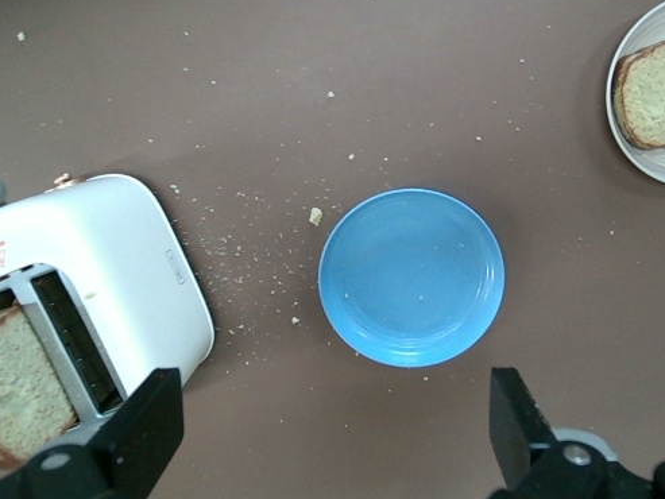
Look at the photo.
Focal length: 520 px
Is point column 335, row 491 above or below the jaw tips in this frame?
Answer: below
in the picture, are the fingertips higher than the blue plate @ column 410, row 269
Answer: no
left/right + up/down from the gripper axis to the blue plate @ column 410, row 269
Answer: 0.052 meters right and 0.069 meters down
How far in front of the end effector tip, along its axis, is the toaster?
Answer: about 0.250 meters
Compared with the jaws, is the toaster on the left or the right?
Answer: left
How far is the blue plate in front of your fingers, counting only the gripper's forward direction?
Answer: about 0.400 meters
